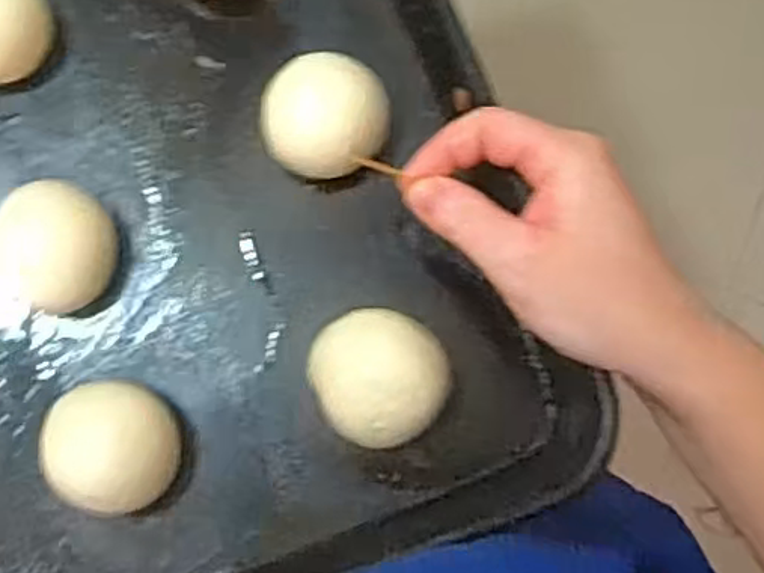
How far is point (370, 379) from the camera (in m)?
0.381
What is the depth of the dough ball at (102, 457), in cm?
39.8
